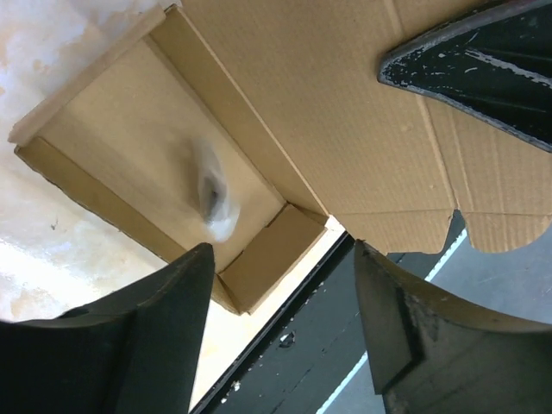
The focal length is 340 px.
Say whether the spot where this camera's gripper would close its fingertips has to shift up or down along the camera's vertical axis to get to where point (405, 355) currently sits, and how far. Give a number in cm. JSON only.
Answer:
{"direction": "down", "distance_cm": 1.8}

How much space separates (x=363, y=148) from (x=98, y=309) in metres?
0.156

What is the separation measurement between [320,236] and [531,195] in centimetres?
13.8

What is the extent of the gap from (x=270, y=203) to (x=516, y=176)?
176 millimetres

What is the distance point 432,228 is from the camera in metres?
0.224

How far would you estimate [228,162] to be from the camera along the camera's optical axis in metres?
0.253

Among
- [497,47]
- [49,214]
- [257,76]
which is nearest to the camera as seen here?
[497,47]

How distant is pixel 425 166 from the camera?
0.600 feet

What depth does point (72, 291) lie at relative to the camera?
24.6cm

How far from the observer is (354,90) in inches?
6.29

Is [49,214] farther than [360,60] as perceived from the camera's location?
Yes

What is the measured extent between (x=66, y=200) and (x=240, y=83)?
0.146 metres

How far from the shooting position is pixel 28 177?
21.6cm

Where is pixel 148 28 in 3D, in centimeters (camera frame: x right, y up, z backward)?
(-6.1, 8.3, -15.4)

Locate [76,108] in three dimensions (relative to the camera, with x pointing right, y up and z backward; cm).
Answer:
(-11.3, 5.5, -18.5)

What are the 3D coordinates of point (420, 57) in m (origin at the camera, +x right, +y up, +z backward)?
(0.055, 0.058, -0.130)

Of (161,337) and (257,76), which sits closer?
(161,337)

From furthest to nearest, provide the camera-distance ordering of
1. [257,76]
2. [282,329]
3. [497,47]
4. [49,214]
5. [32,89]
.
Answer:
[282,329]
[49,214]
[32,89]
[257,76]
[497,47]

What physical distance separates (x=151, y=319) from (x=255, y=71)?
0.136 meters

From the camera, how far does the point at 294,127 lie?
0.654ft

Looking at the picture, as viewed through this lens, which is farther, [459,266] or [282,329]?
[459,266]

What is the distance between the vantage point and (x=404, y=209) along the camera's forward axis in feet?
0.729

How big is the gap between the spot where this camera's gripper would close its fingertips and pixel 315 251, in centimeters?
18.4

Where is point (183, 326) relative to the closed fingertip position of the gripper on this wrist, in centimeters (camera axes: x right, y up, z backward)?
(-3.1, -1.8, 4.5)

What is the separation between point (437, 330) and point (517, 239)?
0.525 feet

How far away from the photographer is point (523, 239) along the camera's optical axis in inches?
7.33

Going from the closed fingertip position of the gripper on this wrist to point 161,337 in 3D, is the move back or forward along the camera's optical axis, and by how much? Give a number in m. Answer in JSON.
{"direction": "back", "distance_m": 0.063}
